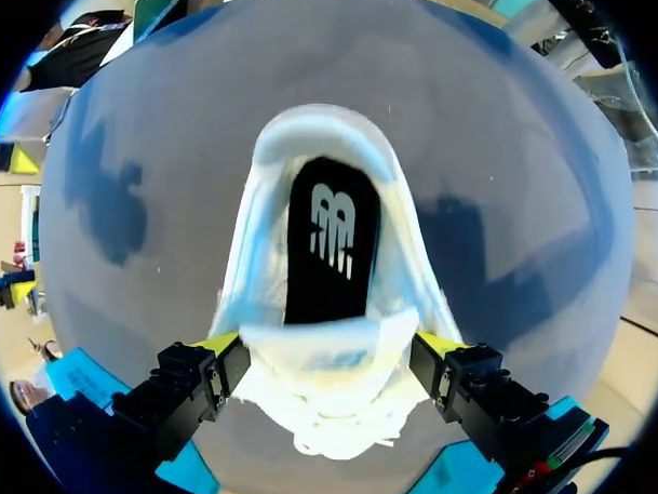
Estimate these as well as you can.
1. Given the surface at (x=228, y=427) and the surface at (x=417, y=342), return the one closer to the camera. Reply in plain English.
Between the surface at (x=228, y=427) and the surface at (x=417, y=342), the one more in the foreground is the surface at (x=417, y=342).
2. What's the depth of the surface at (x=213, y=387) in this frame? (in mm) Reply in plain English.
The range from the camera to the surface at (x=213, y=387) is 62 millimetres.
3. What's the distance to the surface at (x=399, y=235) from the camera position? (in mm) Reply in plain English.
From the lens, the surface at (x=399, y=235) is about 97 millimetres away.
4. The surface at (x=441, y=370) or the surface at (x=432, y=151): which one is nearer the camera? Reply in plain English.
Out of the surface at (x=441, y=370) and the surface at (x=432, y=151), closest to the camera is the surface at (x=441, y=370).
5. How far from the camera would you say the surface at (x=187, y=268) is? (in mm) Reply in plain English.
Along the camera's viewing axis, the surface at (x=187, y=268) is 196 millimetres out.
6. Taking depth into account, what's the distance between the surface at (x=432, y=151) and the surface at (x=441, y=370)? (in mm) Reply in plain English.
In the real scene, the surface at (x=432, y=151) and the surface at (x=441, y=370) are separated by 176 millimetres, point to point.
